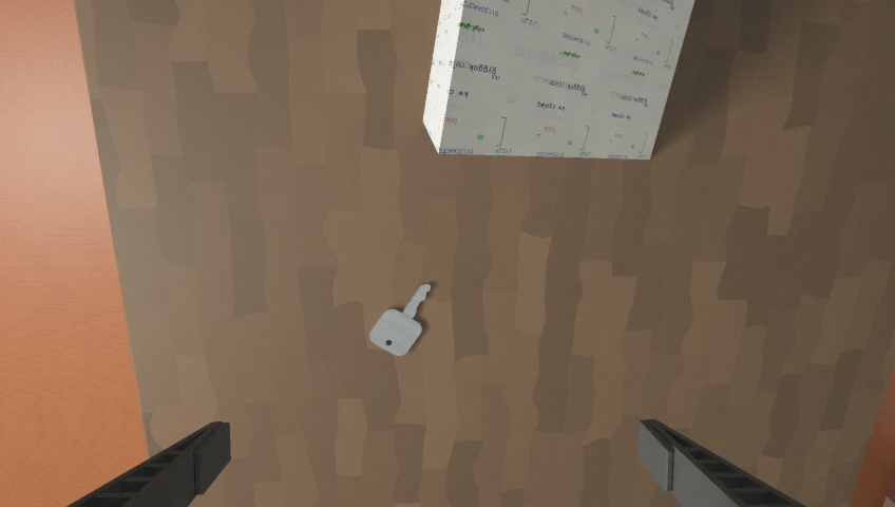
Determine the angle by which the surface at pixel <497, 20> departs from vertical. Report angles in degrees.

49

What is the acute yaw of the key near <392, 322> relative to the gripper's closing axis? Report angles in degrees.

56

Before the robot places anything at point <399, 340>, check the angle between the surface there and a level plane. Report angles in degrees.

0

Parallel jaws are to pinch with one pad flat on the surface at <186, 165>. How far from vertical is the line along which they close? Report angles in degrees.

0

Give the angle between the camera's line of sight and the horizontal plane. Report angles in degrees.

71

